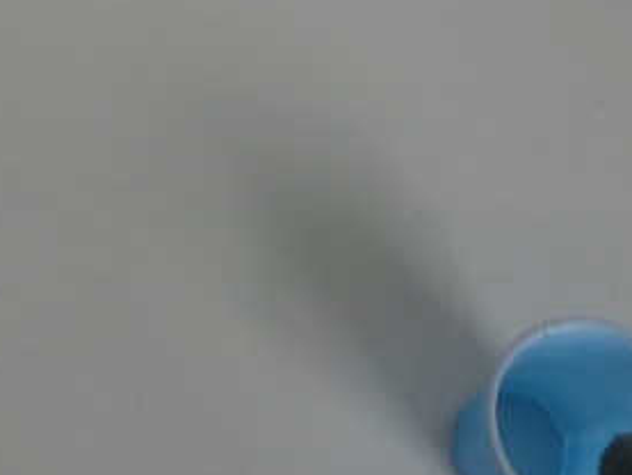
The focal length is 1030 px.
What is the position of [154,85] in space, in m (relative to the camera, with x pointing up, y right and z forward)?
(0.063, -0.068, 0.430)

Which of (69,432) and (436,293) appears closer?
(69,432)

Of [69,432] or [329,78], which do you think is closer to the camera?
[69,432]

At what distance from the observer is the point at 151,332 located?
1.292ft

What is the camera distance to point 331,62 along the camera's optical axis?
450 millimetres

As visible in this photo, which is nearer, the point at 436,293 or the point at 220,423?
the point at 220,423

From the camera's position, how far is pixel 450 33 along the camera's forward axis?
46.7 centimetres

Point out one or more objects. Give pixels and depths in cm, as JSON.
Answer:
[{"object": "cup", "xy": [573, 416], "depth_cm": 39.7}]

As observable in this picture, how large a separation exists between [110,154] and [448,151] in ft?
0.469

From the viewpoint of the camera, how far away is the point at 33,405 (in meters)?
0.375

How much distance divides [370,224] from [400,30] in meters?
0.094

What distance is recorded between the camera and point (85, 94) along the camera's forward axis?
1.385 feet

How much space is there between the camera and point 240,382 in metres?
0.394

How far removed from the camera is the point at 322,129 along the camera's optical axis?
0.439 meters

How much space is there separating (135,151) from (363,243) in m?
0.100

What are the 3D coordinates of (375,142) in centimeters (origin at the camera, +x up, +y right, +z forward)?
(4.0, 2.5, 44.1)

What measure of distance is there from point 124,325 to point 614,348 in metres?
0.178

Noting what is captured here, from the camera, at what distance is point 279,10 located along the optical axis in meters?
0.454
